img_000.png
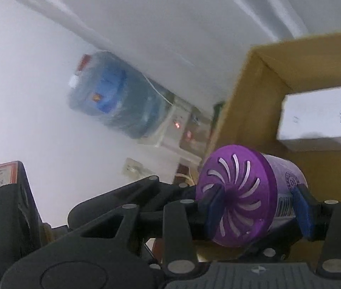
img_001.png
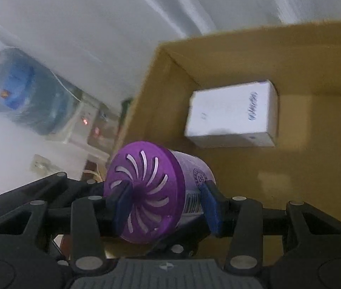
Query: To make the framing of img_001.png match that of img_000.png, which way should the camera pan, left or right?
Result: Left
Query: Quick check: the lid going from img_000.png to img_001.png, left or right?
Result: Left
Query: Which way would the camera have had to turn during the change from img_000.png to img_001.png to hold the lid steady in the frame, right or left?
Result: Left
